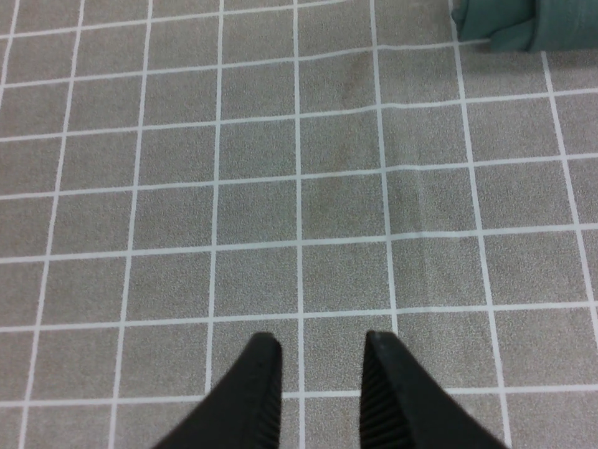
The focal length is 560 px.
Operator: Camera-to-point at (436, 42) range, in mm?
Robot: 330
Operator: Need the farther of the point at (49, 73) and the point at (321, 410) from the camera.
Robot: point at (49, 73)
Operator: Where along the depth axis is the point at (595, 208), counting from the camera, in mm?
Robot: 284
Operator: 500 millimeters — is the point at (200, 209) closer than that to the camera? Return a boolean.
Robot: true
